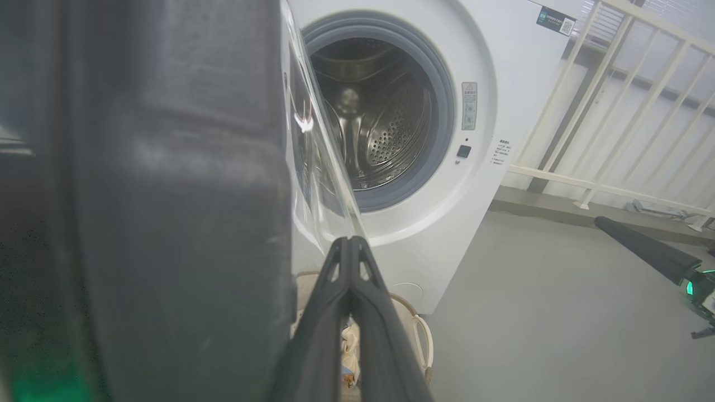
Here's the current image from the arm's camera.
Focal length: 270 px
The camera sees the point at 628,279 at a depth of 1033mm.
The distance between the lens and the point at 591,89 is 1087mm.
The point at 591,143 lies at roughly 1195mm from the camera.
Taking depth into account, the point at 591,89 and the point at 628,279 are 770mm apart.
